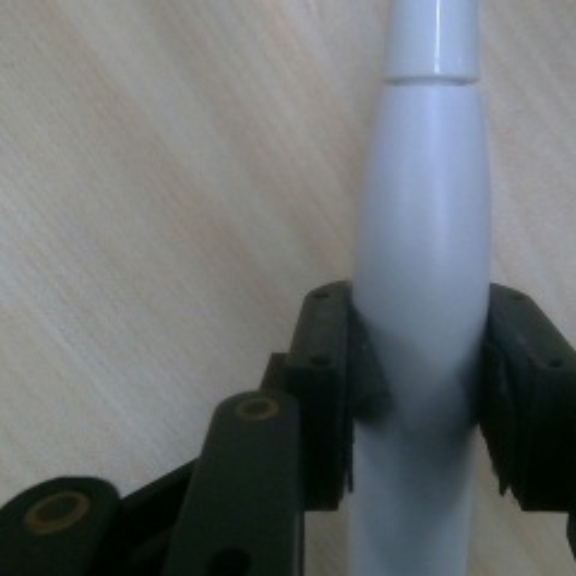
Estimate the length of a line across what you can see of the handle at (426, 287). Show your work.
Physical span ≈ 2.3 cm
Edge pixels: (353, 286), (488, 289)
Apparent span = √((488 − 353)² + (289 − 286)²) = 135 px
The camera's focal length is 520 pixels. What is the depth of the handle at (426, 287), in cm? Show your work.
Distance from the camera = focal length × physical span ÷ apparent span = 520 × 2.3 ÷ 135 = 8.9 cm
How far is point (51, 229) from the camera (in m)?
0.12
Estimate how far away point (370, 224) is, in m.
0.09
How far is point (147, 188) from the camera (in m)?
0.12
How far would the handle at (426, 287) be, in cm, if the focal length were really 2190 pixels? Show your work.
Distance from the camera = focal length × physical span ÷ apparent span = 2190 × 2.3 ÷ 135 = 37.3 cm
